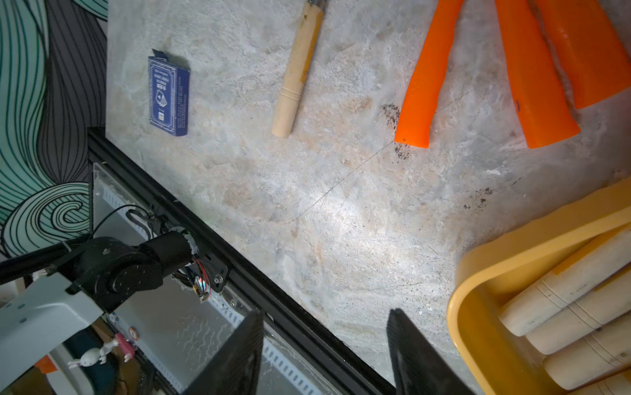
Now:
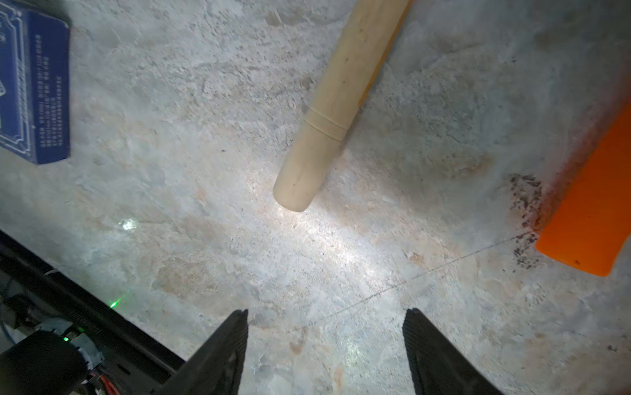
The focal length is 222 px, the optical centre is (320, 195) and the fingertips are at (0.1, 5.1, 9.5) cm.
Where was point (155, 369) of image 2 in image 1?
[223, 256]
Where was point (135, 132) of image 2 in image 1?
[214, 116]
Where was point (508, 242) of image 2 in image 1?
[391, 144]
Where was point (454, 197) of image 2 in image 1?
[358, 123]
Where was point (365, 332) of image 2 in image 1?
[328, 216]
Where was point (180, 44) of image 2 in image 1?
[232, 70]
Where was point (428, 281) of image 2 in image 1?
[355, 176]
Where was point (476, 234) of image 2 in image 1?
[373, 142]
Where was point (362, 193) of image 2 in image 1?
[315, 129]
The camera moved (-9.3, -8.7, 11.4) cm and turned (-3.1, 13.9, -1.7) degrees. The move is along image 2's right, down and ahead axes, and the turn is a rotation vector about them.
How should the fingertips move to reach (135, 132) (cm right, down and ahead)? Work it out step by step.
Match in image 1: (214, 116)
Lens distortion: small, but non-square pixels can throw off triangulation
Estimated depth ≈ 15.4 cm
Right of the camera ≈ -13.0 cm
Down from the camera ≈ -4.1 cm
Offset = (right, down, depth) - fingertips = (-13.0, -4.1, 15.4) - (0.1, 5.1, 9.5) = (-13.1, -9.2, 5.9) cm
Between the fingers? no
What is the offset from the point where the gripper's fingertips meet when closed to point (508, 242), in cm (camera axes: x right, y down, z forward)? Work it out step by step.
Match in image 1: (391, 144)
Lens distortion: small
Without the rotation = (391, 144) rotated by (3.1, -13.9, 1.7) degrees = (337, 135)
Disparity in x = 337 - 508 = -171 px
Pixels from centre = 337 - 320 = 17 px
Depth = (focal length * move right - pixels from centre * move ahead) / disparity = (222 * (-9.3) - 17 * 11.4) / (-171) = (-2064.6 - 193.8) / (-171) = -2258.4 / (-171) = 13.2 cm
Right of the camera ≈ 11.2 cm
Down from the camera ≈ 2.6 cm
Offset = (right, down, depth) - fingertips = (11.2, 2.6, 13.2) - (0.1, 5.1, 9.5) = (11.1, -2.5, 3.7) cm
Between the fingers? no
